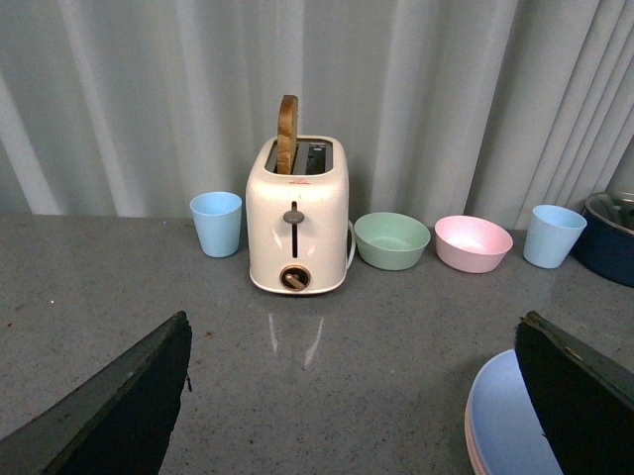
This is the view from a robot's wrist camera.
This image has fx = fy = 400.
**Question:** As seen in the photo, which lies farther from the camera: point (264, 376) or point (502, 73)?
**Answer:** Point (502, 73).

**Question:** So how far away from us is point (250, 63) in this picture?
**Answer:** 61.8cm.

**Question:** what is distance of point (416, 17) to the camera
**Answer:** 55.3cm.

